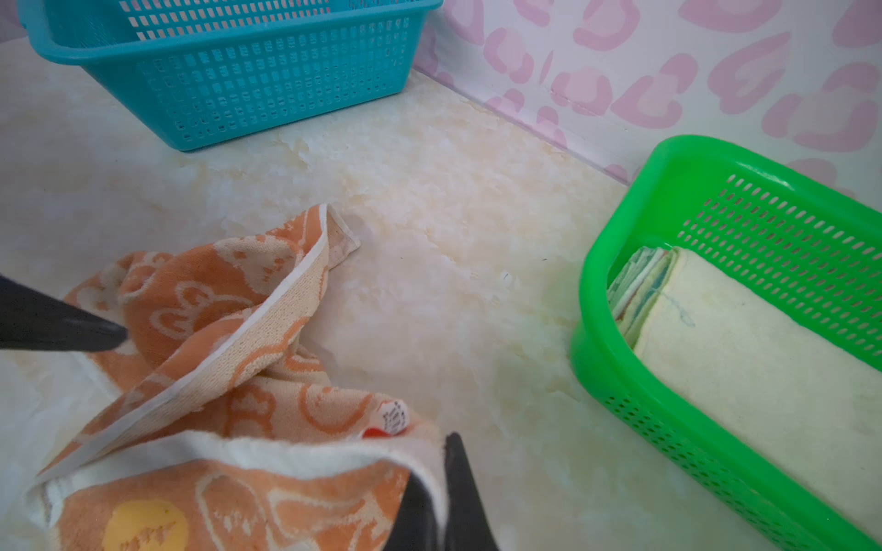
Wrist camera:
to line up with the gripper, the green basket located at column 712, row 199 should go in the frame to the left.
Relative to the green basket located at column 712, row 199, the blue basket located at column 218, row 70 is on the left in the image.
Sliding the blue basket located at column 218, row 70 over to the green basket located at column 712, row 199 would move it in the image in this vertical direction: down.
